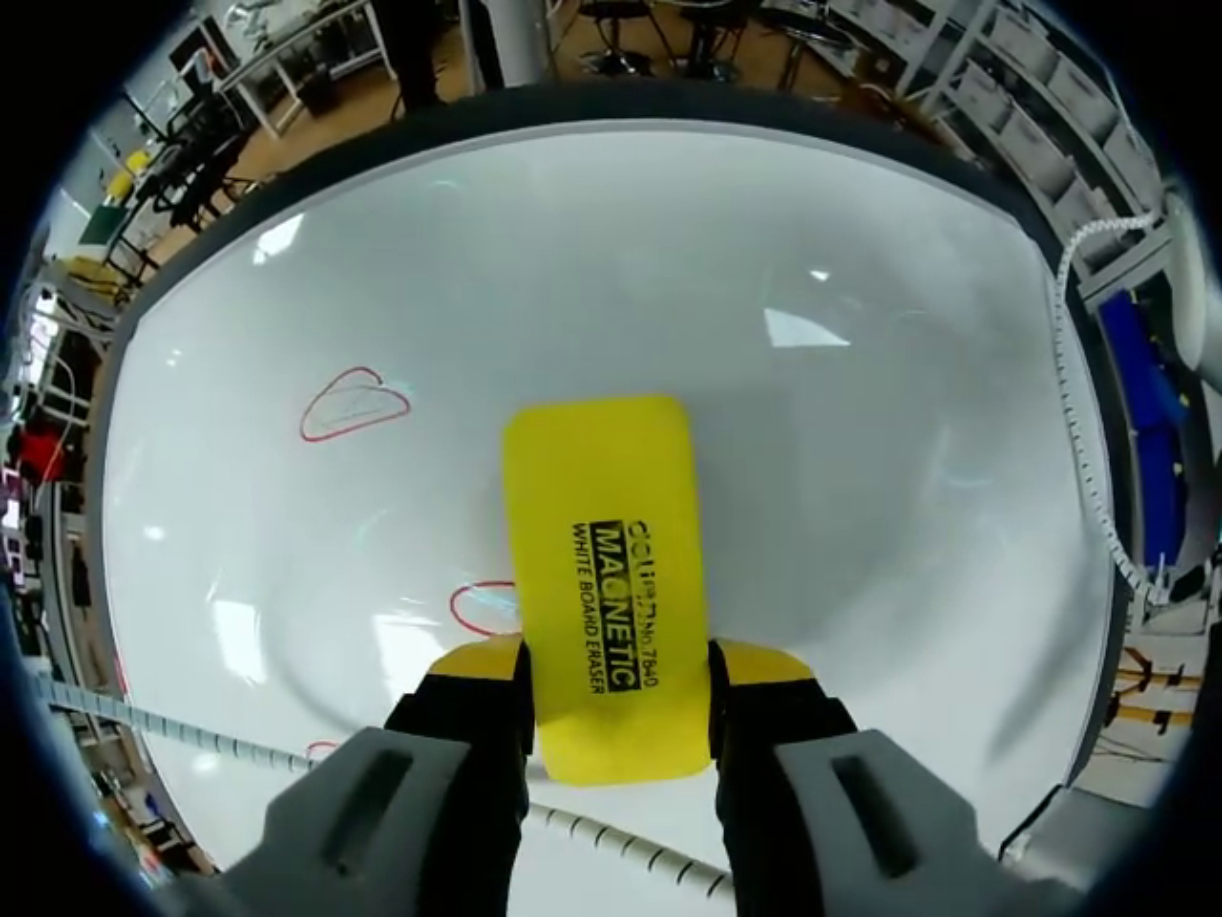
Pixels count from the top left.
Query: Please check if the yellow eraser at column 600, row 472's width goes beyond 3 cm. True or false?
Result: true
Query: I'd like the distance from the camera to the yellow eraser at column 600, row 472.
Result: Around 0.098 m.
